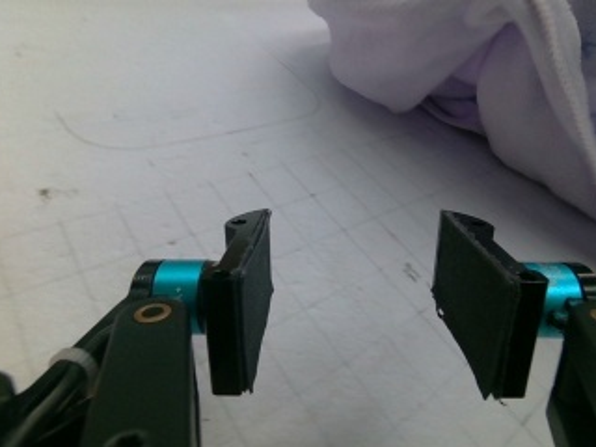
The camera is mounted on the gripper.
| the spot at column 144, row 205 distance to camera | 162 millimeters |
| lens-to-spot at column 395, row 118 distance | 261 millimeters |
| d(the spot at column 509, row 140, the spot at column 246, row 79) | 163 millimeters |
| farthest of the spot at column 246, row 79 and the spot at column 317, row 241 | The spot at column 246, row 79 |
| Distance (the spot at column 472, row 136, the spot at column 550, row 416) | 231 millimeters |
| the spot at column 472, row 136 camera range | 267 millimeters |
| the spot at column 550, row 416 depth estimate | 69 millimeters |
